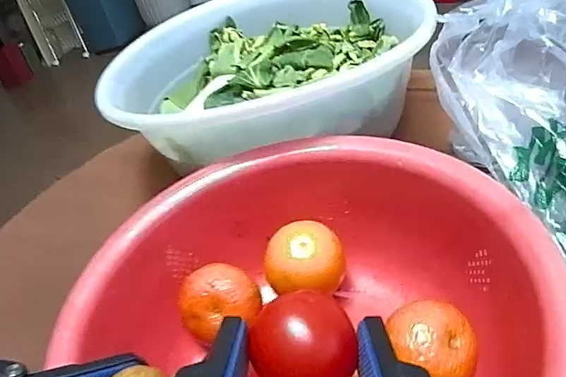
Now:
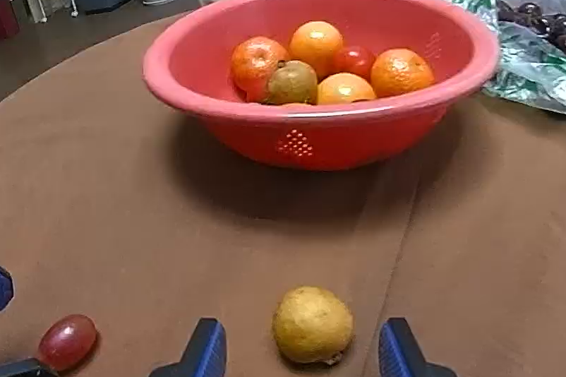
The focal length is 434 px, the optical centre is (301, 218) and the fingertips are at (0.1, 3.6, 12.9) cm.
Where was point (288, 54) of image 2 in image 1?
[267, 279]
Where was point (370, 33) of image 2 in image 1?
[382, 224]
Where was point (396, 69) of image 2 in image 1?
[419, 342]
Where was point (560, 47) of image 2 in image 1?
out of view
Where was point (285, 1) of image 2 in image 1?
[261, 179]
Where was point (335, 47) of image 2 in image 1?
[330, 271]
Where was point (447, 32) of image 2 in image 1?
[501, 256]
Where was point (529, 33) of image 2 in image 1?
out of view
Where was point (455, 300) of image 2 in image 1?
out of view
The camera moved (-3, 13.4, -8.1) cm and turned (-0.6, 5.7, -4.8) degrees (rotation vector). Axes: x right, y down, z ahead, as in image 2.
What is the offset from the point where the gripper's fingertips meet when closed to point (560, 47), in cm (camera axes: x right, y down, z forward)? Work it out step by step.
Match in image 1: out of view, so can't triangulate
Depth ≈ 23.8 cm
Right of the camera ≈ 17.5 cm
Down from the camera ≈ -11.5 cm
Offset = (right, down, depth) - fingertips = (17.5, -11.5, 23.8) - (0.1, 3.6, 12.9) = (17.4, -15.1, 10.9) cm
If I closed now, would that point be between the fingertips? no
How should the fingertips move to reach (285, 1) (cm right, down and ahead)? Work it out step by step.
Match in image 1: (261, 179)
Lens distortion: too large to triangulate
Depth ≈ 28.5 cm
Right of the camera ≈ -1.2 cm
Down from the camera ≈ -15.6 cm
Offset = (right, down, depth) - fingertips = (-1.2, -15.6, 28.5) - (0.1, 3.6, 12.9) = (-1.3, -19.2, 15.6) cm
If I closed now, would that point be between the fingertips? no
